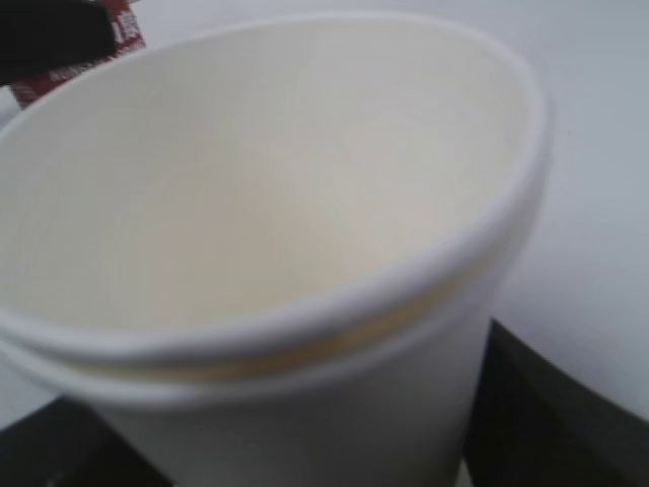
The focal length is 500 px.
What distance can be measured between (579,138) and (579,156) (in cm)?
1.5

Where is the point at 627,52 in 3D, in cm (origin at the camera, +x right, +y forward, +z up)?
(16.6, 27.7, 9.5)

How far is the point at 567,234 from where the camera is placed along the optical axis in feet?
0.580

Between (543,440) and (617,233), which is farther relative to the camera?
(617,233)

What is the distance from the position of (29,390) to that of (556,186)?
0.209 meters

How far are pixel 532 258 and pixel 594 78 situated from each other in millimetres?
143

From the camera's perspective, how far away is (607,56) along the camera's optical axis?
27.8 cm

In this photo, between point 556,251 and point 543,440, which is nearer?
point 543,440

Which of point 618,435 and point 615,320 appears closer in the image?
point 618,435

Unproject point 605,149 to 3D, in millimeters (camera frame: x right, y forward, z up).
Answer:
(117, 211, 32)

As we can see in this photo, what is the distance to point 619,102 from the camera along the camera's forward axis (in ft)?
0.779

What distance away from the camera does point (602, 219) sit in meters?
0.179

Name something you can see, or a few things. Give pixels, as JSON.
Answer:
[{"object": "cup", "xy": [275, 233]}]

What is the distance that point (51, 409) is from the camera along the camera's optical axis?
0.072 metres

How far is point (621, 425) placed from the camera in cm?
6.7

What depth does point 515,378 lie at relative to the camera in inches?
3.16

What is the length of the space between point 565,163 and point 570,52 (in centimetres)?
12.1

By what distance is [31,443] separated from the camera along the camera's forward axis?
0.214ft
